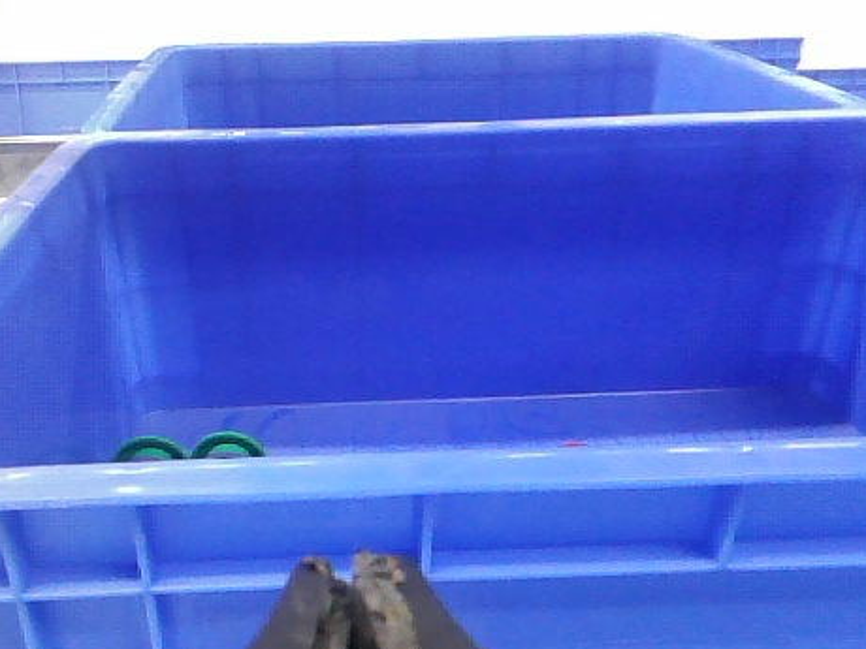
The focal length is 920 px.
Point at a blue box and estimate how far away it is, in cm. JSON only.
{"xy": [612, 367], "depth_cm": 53.8}
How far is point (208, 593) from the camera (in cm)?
21.4
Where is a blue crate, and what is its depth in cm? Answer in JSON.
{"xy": [253, 85], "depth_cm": 75.4}
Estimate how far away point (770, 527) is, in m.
0.214
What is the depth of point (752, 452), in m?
0.206
